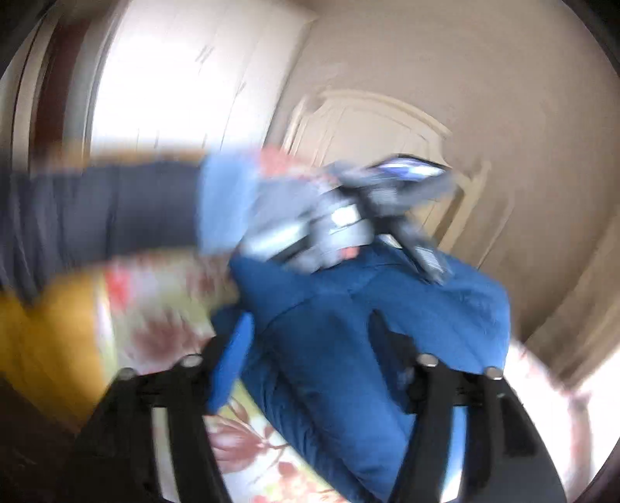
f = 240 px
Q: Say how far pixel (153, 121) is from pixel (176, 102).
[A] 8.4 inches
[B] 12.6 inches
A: A
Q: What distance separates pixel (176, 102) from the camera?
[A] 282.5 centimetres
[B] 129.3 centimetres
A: B
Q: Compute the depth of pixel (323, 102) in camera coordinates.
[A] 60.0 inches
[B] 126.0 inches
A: A
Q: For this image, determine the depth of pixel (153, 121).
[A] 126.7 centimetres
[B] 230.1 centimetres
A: A
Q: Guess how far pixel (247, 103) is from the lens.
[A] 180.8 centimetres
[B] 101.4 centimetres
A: A
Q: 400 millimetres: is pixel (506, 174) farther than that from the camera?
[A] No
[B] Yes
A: B
